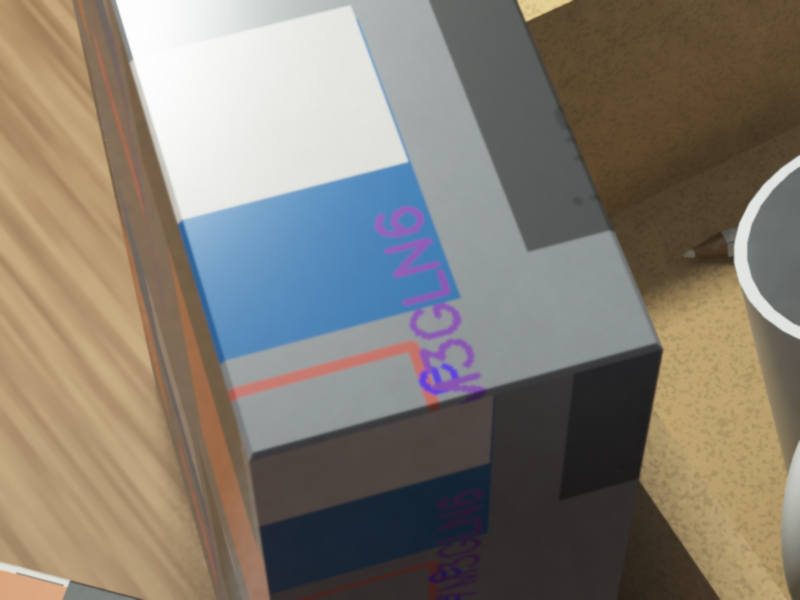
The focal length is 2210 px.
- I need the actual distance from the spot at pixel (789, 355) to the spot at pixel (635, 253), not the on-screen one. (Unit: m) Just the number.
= 0.150
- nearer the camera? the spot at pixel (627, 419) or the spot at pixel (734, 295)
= spot at pixel (627, 419)
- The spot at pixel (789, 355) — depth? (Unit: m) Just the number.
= 0.516
